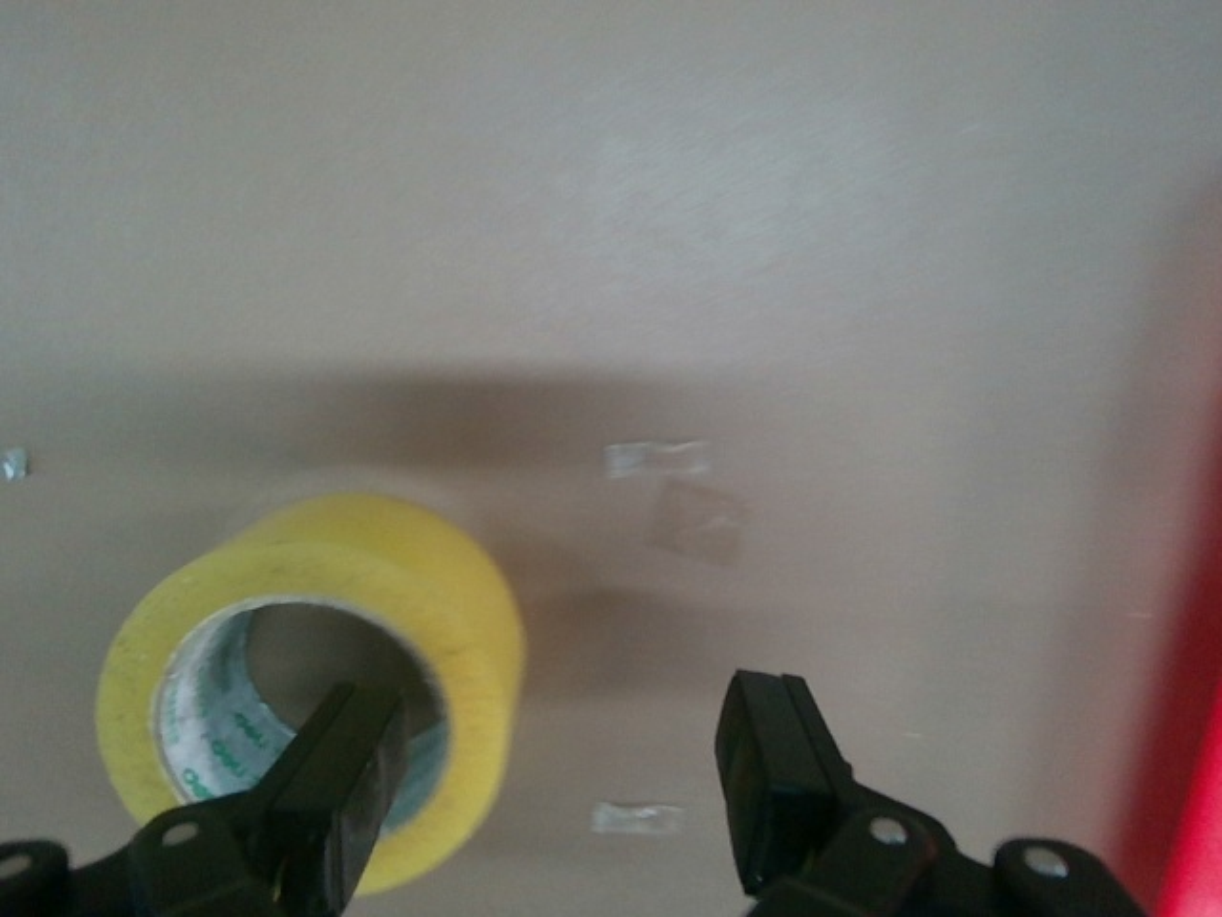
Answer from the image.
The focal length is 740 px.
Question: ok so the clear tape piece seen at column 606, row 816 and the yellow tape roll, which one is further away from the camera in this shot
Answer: the clear tape piece

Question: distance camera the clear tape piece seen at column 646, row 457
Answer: 23cm

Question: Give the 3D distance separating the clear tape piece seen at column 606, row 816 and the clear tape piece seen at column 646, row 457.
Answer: 13cm

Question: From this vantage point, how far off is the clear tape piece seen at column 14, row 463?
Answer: 23cm

